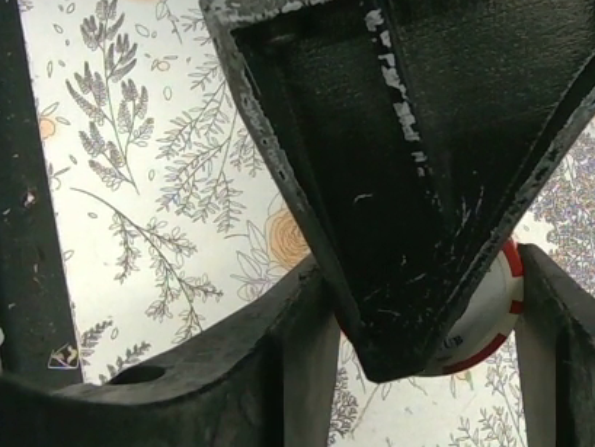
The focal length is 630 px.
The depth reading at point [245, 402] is 7.6 cm.
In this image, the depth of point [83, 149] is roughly 33.8 cm.
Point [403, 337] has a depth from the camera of 12.5 cm.
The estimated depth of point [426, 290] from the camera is 12.0 cm.
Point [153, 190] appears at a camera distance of 33.9 cm.
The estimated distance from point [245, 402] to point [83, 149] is 28.6 cm.
